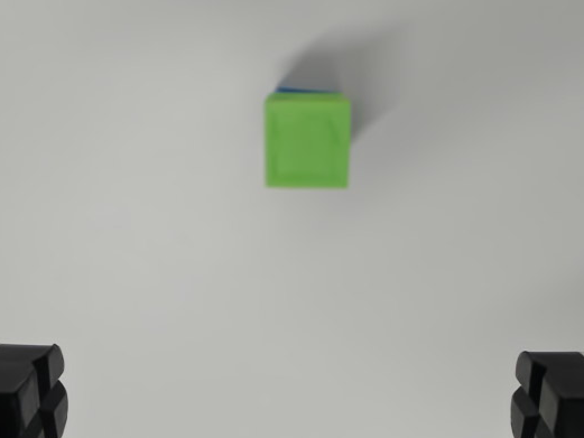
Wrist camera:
Measured in 3D, the distance from the spot at pixel (8, 37) to the spot at pixel (255, 110) is eight inches.
Seen from the camera, the spot at pixel (255, 110) lies at a depth of eighteen inches.
The real-world distance between the spot at pixel (137, 241) and the spot at pixel (320, 342) is approximately seven inches.
The z-distance from the camera to the spot at pixel (238, 131) is eighteen inches.
Taking depth into account, the spot at pixel (133, 210) and the spot at pixel (238, 131) are four inches apart.
Weighing the spot at pixel (8, 37) against the spot at pixel (246, 404) for camera distance, the nearer is the spot at pixel (8, 37).
